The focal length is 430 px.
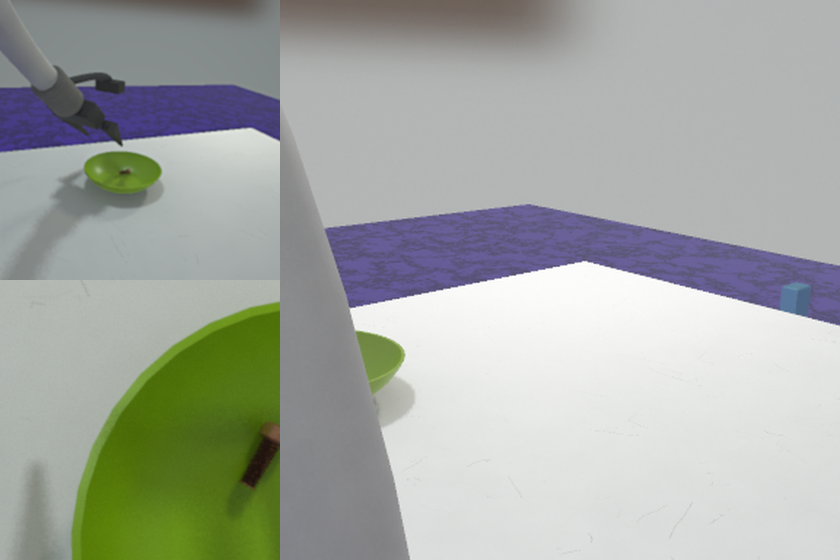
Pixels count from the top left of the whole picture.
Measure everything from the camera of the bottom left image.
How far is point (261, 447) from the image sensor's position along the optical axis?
0.167 m

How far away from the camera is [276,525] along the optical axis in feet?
0.571

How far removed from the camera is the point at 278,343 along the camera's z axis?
15.6 centimetres

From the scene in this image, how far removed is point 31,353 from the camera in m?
0.176

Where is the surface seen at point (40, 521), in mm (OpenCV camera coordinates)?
(-40, 41, 175)

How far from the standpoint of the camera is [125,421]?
0.473ft

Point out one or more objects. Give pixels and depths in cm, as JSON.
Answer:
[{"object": "bolt", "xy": [265, 452], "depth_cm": 16.6}]

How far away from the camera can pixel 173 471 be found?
170 millimetres

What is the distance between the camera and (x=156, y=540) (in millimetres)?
168

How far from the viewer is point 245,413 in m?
0.173
